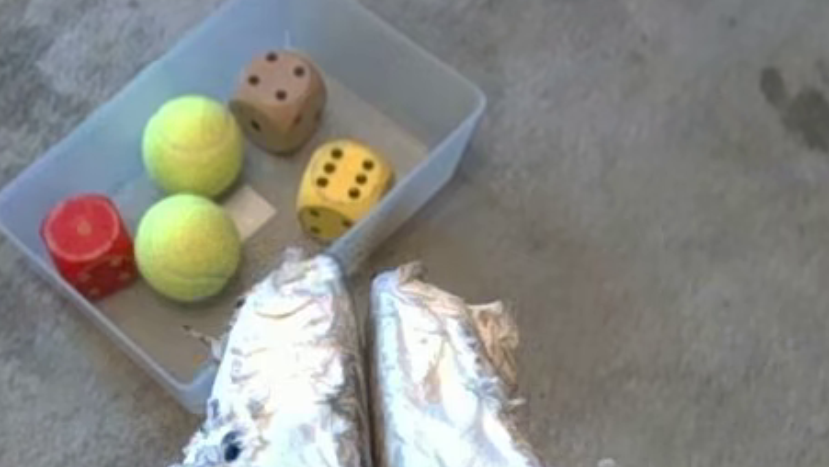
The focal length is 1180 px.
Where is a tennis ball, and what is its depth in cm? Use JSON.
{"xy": [190, 252], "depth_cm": 71.8}
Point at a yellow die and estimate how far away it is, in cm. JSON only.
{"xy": [346, 179], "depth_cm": 73.8}
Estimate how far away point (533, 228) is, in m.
0.777
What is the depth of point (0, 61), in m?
0.856
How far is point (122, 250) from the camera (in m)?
0.740
